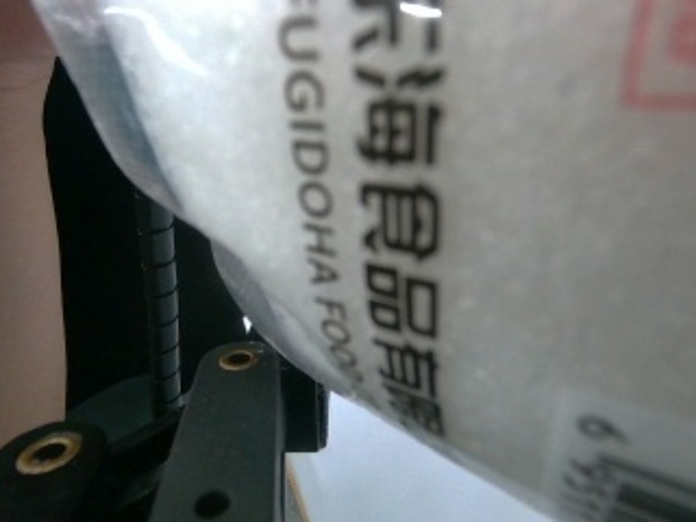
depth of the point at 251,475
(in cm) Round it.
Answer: Roughly 6 centimeters.
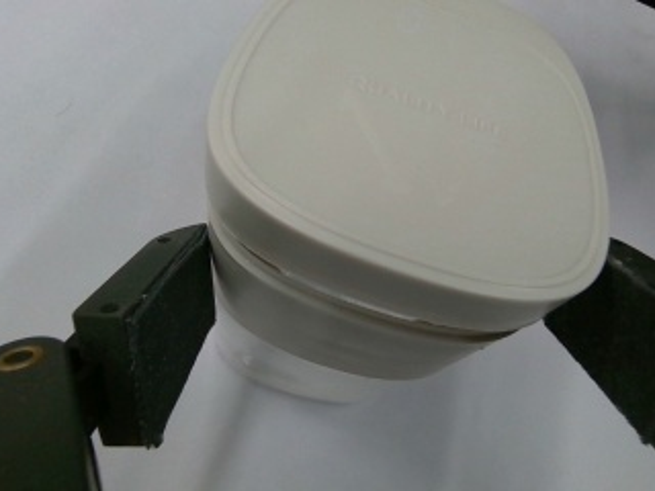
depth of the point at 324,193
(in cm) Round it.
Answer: Roughly 7 centimeters.
